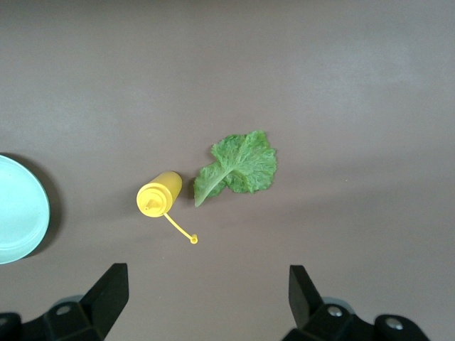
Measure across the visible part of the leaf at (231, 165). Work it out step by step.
Real size: about 14.0 cm
Opposite edges: (199, 174), (274, 155)
Apparent size = sqrt((274 - 199)^2 + (174 - 155)^2) = 77 px
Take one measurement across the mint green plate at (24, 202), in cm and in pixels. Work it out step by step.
Real size: about 15.7 cm
Opposite edges: (24, 168), (24, 256)
Apparent size = 256 - 168 = 88 px
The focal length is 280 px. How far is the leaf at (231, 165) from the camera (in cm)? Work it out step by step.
Depth = focal length * real size / apparent size = 280 * 14.0 / 77 = 50.9 cm
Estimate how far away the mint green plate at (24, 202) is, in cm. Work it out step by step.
Depth = focal length * real size / apparent size = 280 * 15.7 / 88 = 50.0 cm
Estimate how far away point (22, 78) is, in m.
0.463
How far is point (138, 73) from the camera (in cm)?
47.4
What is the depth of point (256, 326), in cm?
55.9
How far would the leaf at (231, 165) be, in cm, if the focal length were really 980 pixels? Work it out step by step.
Depth = focal length * real size / apparent size = 980 * 14.0 / 77 = 178.2 cm
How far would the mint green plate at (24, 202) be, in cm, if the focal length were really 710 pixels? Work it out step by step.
Depth = focal length * real size / apparent size = 710 * 15.7 / 88 = 126.7 cm
